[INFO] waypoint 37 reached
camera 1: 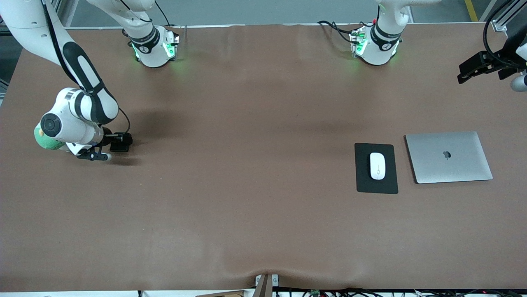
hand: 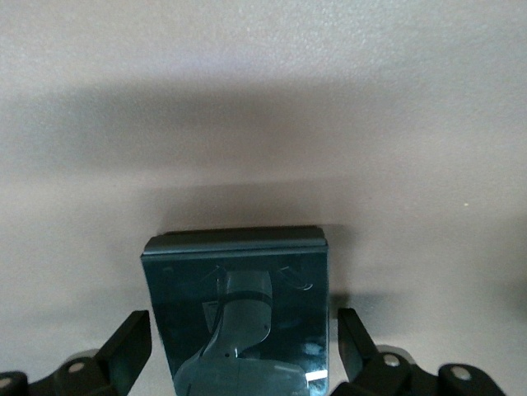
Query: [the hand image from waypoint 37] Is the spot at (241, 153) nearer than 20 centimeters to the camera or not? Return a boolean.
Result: True
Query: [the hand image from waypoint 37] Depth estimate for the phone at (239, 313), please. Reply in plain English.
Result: Estimated at 12.3 centimeters.
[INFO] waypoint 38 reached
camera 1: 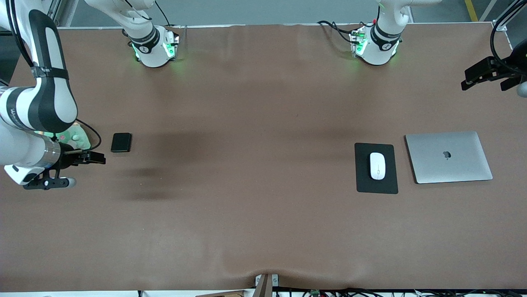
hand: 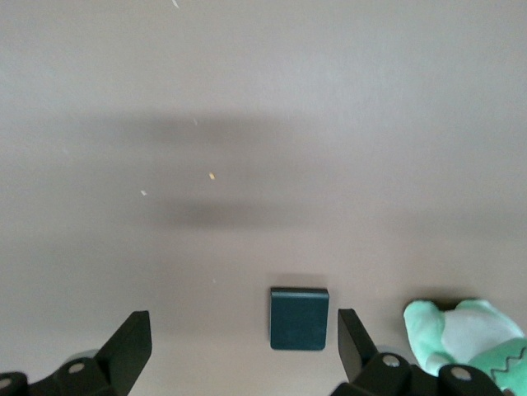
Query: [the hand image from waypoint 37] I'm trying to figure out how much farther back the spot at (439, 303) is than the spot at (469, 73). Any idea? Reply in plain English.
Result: The gap is 3.3 centimeters.
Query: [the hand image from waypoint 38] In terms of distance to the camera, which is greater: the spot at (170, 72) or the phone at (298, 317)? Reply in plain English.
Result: The farther one is the phone at (298, 317).
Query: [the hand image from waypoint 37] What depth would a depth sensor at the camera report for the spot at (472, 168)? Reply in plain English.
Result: It's 11.7 centimeters away.
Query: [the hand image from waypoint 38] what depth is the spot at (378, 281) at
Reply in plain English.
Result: 38.7 centimeters or so.
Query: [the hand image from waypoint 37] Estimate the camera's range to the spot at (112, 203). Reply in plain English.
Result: 12.6 centimeters or so.
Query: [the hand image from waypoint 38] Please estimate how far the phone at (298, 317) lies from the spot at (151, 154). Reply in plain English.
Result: Somewhere around 26.1 centimeters.
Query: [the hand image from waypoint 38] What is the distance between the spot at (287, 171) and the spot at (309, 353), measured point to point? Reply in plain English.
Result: Straight line: 24.6 centimeters.
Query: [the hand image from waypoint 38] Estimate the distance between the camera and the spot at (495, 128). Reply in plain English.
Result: Its depth is about 33.2 centimeters.
